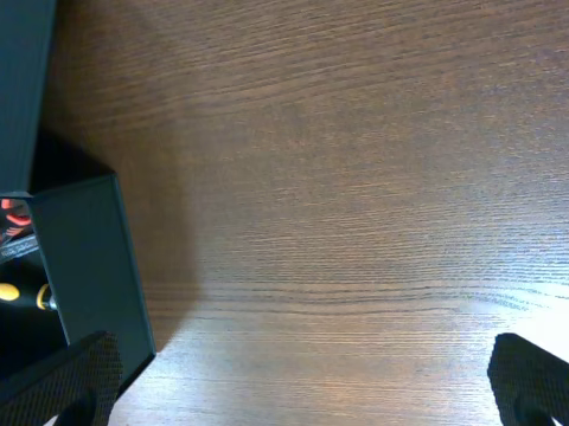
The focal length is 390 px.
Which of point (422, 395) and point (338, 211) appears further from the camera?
point (422, 395)

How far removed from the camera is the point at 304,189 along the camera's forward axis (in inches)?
11.11

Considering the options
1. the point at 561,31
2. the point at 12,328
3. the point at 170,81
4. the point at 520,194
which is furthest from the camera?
the point at 12,328

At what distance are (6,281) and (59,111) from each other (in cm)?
16.9

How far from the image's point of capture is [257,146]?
11.09 inches

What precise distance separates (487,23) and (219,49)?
0.17 m

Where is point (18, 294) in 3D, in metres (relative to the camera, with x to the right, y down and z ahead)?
(-0.240, 0.073, 0.359)

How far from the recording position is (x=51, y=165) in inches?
13.24

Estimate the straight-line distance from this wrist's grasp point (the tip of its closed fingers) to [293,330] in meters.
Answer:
0.24

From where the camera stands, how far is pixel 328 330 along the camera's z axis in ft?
1.03

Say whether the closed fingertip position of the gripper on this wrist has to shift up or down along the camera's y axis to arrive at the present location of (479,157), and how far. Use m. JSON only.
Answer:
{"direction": "up", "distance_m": 0.070}

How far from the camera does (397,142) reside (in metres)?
0.25

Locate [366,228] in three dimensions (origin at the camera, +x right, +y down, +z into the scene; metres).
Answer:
(0.060, 0.012, 0.278)

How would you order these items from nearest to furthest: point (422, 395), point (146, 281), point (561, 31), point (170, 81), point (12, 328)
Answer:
point (561, 31) → point (170, 81) → point (422, 395) → point (146, 281) → point (12, 328)

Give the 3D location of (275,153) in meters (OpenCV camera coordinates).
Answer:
(-0.006, -0.043, 0.280)

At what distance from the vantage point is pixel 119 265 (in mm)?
328

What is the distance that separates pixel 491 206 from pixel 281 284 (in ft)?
0.55

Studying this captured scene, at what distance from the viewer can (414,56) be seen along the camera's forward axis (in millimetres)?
235

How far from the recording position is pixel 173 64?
0.919 feet

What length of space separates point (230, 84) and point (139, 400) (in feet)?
1.09

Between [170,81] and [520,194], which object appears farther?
[170,81]

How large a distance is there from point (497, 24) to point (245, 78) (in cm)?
16.1

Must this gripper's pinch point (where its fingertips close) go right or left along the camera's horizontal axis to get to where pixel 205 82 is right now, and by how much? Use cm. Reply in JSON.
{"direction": "left", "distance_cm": 6.1}

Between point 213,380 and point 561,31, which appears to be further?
point 213,380

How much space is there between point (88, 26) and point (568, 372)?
0.34m

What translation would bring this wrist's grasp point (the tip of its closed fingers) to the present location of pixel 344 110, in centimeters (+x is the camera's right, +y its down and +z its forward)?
(3.6, -10.4, 16.2)

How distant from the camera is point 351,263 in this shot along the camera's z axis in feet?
0.95
